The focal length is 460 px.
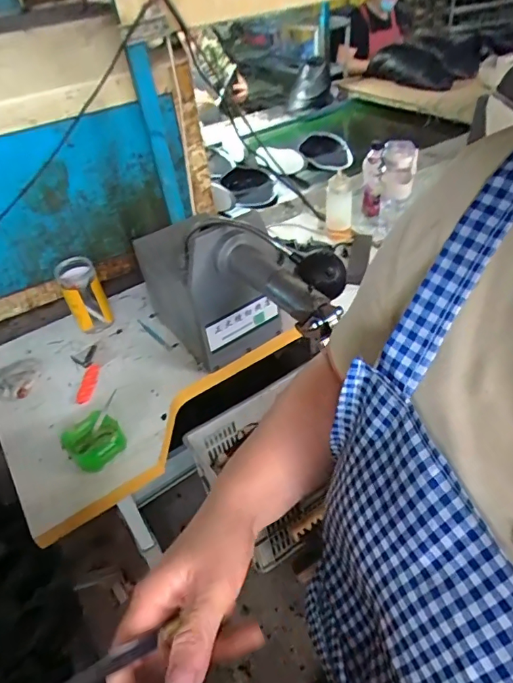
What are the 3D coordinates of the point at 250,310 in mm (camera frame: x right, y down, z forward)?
(-13, -64, 960)

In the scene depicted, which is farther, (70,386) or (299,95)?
(299,95)

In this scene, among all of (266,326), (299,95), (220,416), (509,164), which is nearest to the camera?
(509,164)

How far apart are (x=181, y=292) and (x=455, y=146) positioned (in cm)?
149.4

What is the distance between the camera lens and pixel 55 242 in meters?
1.287

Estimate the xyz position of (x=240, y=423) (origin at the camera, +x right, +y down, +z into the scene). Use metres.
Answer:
(-0.054, 0.281, 1.589)

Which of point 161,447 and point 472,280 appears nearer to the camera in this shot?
point 472,280

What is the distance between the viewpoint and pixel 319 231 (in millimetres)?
1409

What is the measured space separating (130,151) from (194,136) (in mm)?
184

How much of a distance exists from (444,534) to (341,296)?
0.585 meters

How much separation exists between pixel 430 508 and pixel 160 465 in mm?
705

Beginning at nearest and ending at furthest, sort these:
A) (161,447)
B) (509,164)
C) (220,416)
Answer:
(509,164) → (161,447) → (220,416)

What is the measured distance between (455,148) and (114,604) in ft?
6.732

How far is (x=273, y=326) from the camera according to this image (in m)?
1.030

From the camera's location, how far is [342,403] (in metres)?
0.304

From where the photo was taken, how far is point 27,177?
1239 millimetres

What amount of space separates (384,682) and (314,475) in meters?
0.163

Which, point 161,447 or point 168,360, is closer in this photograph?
point 161,447

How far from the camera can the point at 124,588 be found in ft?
4.735

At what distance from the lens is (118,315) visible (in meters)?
1.176

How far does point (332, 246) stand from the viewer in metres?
1.319

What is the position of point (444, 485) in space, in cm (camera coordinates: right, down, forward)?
(9.0, 6.9, 22.4)

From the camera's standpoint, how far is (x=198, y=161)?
1316 millimetres
